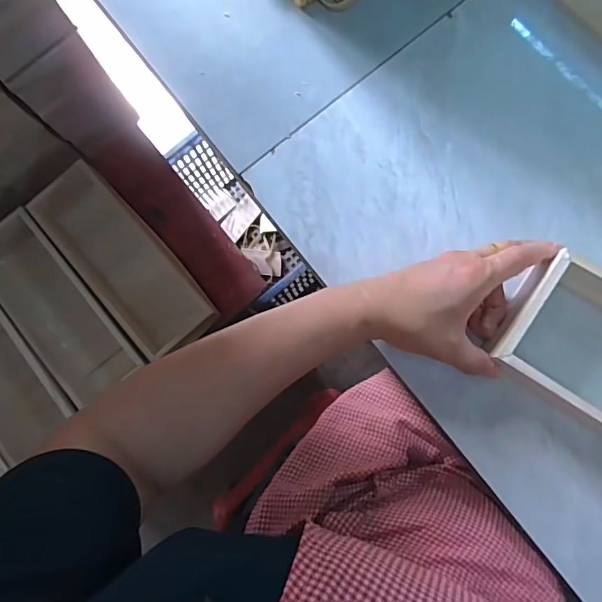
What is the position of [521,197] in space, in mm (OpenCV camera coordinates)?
(195, -92, 408)

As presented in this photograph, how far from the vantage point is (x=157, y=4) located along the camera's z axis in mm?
445

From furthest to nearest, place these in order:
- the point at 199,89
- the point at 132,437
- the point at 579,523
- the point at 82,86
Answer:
the point at 82,86
the point at 199,89
the point at 579,523
the point at 132,437

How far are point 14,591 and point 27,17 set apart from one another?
512 mm

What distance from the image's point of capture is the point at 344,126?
42.6 centimetres

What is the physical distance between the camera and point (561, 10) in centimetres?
42.1

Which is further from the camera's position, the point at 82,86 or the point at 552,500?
the point at 82,86

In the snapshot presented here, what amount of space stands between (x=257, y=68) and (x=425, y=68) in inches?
6.19

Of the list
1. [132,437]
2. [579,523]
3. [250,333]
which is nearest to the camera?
[132,437]

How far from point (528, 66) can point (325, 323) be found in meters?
0.307

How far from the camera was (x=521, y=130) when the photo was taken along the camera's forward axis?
1.360 feet

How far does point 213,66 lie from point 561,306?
0.382 metres

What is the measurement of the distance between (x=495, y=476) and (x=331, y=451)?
14.4 centimetres

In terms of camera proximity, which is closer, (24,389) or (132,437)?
(132,437)

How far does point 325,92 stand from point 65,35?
296 millimetres

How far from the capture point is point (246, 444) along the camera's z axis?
3.363ft

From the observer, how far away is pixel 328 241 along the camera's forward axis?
41.7cm

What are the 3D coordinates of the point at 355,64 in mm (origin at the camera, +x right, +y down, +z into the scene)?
(52, -222, 432)

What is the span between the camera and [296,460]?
0.436 metres

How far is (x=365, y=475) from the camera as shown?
0.412m

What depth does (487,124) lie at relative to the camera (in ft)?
1.375

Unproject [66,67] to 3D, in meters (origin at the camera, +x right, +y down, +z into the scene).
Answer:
(-0.266, -0.265, 0.523)

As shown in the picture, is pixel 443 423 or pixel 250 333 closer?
pixel 250 333
